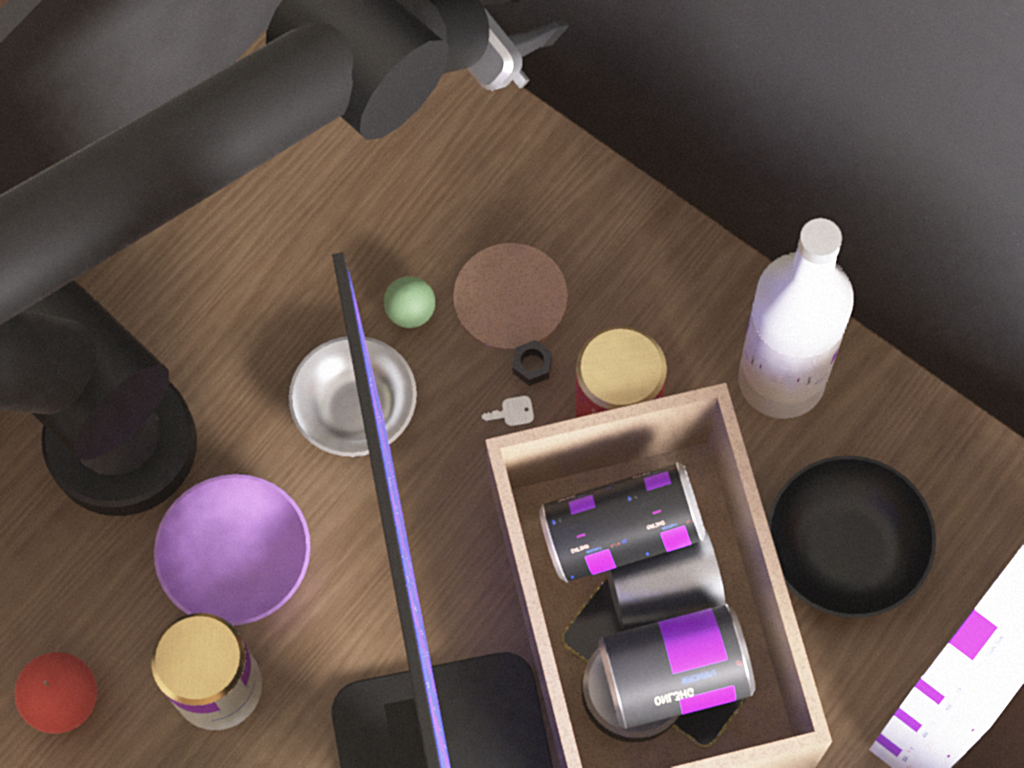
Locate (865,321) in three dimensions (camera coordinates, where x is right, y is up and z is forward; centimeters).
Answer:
(33.8, 6.0, 207.7)

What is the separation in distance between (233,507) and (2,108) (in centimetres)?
38.7

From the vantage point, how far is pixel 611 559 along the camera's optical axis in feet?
5.679

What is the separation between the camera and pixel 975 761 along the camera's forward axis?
2489mm

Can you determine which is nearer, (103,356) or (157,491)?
(103,356)

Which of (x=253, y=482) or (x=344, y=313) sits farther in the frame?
(x=253, y=482)

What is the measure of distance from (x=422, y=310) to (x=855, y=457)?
1.279 feet

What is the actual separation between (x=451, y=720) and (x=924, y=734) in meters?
0.390

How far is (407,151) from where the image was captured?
6.453 ft

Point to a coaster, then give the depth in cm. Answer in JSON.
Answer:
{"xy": [510, 296], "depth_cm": 191.2}

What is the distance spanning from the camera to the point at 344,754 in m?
1.771

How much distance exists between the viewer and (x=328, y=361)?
188.2 cm

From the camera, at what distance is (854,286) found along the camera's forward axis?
2.030 metres

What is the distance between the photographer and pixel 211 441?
1.876 metres

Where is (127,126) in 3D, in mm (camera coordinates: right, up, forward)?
(-274, 184, 1549)

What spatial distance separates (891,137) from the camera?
68.94 inches

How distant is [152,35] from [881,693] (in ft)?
2.696

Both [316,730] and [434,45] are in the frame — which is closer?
[434,45]
